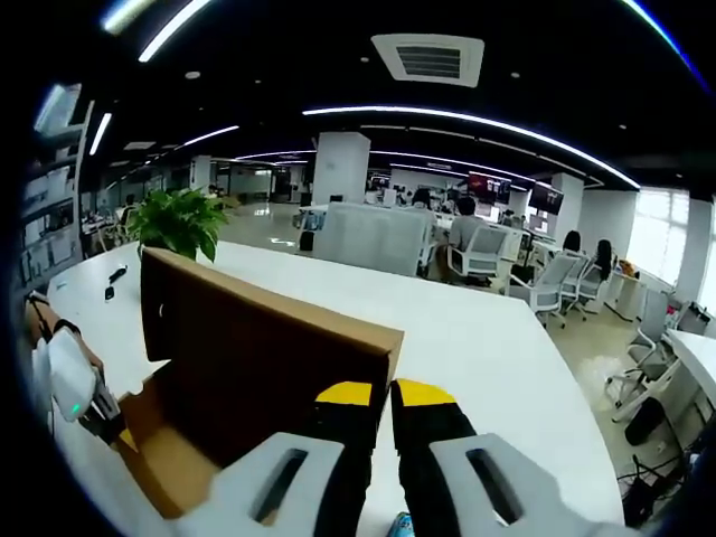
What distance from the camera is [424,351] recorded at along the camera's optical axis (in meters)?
0.500

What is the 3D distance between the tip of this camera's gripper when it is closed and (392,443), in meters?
0.244

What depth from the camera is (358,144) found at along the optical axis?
15.769 feet

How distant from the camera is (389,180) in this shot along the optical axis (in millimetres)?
5060

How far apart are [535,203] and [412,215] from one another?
266.0 cm

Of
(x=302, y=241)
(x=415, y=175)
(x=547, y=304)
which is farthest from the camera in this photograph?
(x=415, y=175)

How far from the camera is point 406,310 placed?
0.676 metres

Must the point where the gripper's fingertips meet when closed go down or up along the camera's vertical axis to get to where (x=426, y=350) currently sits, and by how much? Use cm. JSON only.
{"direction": "down", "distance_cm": 12.0}

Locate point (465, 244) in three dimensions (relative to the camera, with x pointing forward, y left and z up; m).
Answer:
(2.360, -0.963, 0.303)

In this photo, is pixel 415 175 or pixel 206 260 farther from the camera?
pixel 415 175

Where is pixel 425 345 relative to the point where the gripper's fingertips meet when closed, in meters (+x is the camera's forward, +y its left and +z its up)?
(0.394, -0.106, -0.112)

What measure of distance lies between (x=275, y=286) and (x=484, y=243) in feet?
7.146

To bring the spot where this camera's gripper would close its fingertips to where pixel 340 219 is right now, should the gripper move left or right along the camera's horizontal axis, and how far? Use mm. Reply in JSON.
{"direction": "left", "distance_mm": 168}

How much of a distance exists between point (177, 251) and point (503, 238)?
2662 millimetres

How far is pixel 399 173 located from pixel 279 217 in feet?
9.519

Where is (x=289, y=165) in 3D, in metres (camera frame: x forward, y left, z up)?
(4.980, 2.063, 2.598)

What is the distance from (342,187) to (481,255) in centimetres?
376.0

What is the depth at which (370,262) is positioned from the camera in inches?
40.22

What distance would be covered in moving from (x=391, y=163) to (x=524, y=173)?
3314mm

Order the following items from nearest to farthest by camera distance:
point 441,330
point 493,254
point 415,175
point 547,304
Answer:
point 441,330 < point 547,304 < point 493,254 < point 415,175

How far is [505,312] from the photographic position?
0.718 meters

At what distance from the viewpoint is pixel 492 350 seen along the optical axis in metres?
0.512

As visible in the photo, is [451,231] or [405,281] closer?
[405,281]

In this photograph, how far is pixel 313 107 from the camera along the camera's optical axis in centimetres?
325.2

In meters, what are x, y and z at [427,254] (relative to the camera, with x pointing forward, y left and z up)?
(2.717, -0.620, 0.217)

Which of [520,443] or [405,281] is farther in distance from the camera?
[405,281]

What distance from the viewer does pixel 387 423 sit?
310mm
